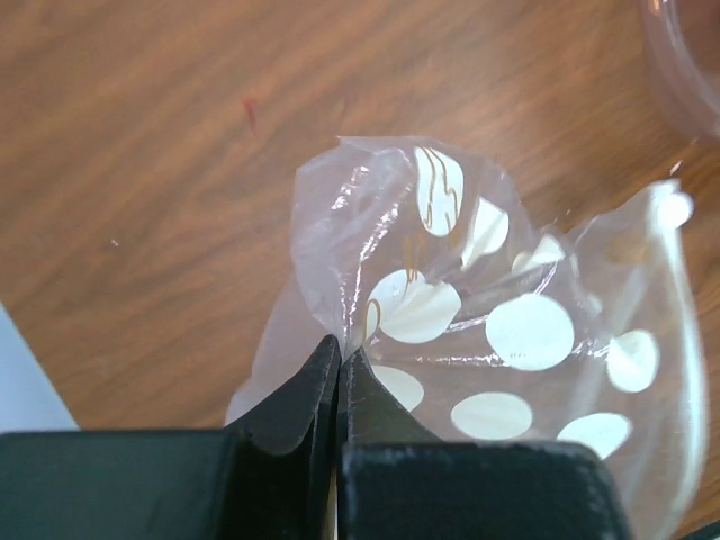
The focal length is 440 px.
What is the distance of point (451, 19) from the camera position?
285mm

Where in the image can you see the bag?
(495, 326)

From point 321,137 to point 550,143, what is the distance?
6.00 inches

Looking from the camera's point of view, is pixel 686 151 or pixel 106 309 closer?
pixel 686 151

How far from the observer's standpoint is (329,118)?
11.62 inches

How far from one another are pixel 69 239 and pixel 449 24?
0.997ft

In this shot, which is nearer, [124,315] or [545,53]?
[545,53]

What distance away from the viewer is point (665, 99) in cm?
28.1

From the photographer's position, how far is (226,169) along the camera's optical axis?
0.991ft

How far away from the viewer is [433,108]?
290 millimetres

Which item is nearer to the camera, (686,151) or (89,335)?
(686,151)

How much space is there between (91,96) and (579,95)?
33.3 cm

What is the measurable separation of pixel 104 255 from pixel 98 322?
0.049m

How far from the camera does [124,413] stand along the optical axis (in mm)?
320

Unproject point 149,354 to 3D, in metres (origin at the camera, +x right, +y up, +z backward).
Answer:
(-0.158, -0.059, -0.316)

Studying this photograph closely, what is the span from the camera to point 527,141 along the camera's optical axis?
288 mm

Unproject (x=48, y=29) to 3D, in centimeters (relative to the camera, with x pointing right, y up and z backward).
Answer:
(-22.2, 17.0, -30.2)

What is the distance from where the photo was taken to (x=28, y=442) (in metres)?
0.033
